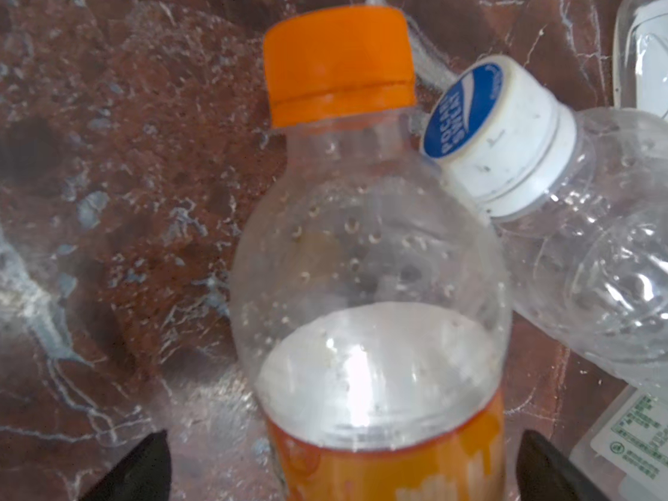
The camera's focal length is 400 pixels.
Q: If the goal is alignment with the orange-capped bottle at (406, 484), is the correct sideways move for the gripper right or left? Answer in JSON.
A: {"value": "right"}
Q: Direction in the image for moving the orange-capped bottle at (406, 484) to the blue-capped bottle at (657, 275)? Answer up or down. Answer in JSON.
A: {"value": "up"}
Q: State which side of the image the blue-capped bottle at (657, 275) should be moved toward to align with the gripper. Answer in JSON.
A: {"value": "left"}
